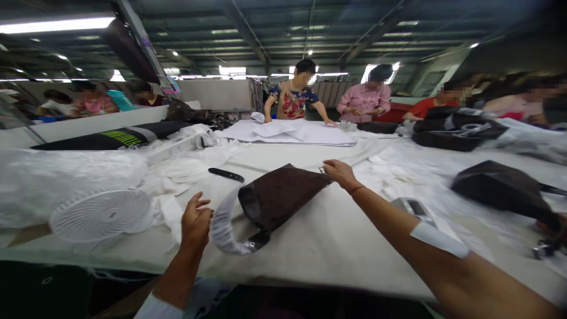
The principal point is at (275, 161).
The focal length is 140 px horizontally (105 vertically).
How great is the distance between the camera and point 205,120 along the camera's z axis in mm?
1180

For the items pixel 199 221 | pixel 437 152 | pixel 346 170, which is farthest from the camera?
pixel 437 152

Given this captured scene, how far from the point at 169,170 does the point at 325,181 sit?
2.374 ft

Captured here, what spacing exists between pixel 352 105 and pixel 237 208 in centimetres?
187.8

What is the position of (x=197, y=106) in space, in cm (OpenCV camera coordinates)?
(-91.8, -85.5, 162.2)

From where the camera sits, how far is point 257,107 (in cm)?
249.4

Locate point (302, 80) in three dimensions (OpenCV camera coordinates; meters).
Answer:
(0.242, -0.967, 1.251)

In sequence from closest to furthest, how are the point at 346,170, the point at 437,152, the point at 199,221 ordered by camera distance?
the point at 199,221 → the point at 346,170 → the point at 437,152

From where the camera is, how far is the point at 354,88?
151.6cm

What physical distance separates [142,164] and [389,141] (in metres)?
1.64

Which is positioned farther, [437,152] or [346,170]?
[437,152]

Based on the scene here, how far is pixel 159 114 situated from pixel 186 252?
1.42 metres

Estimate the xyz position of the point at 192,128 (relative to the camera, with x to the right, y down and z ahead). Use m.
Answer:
(-0.585, -0.308, 0.979)

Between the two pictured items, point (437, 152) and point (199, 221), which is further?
point (437, 152)

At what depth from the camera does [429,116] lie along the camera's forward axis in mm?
1215

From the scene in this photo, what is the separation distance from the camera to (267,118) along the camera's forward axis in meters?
1.45

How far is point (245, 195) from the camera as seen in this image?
0.45 metres

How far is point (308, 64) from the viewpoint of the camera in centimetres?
112.2

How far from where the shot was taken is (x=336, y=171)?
386mm

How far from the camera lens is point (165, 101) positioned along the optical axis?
4.364 ft

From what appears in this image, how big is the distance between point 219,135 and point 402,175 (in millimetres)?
1245

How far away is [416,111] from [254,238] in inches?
96.42
